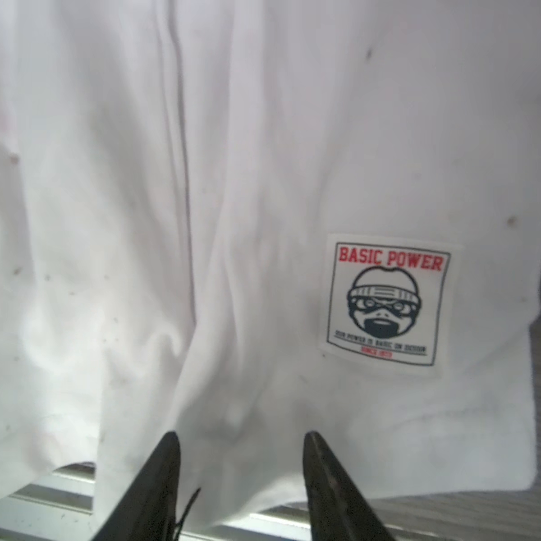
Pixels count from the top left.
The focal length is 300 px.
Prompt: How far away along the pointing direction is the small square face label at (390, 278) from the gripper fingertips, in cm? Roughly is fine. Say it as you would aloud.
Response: Two centimetres

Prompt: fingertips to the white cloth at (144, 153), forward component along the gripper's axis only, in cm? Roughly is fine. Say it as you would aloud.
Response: Four centimetres

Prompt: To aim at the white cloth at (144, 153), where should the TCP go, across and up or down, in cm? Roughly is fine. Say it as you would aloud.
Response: Three centimetres left, then eight centimetres up

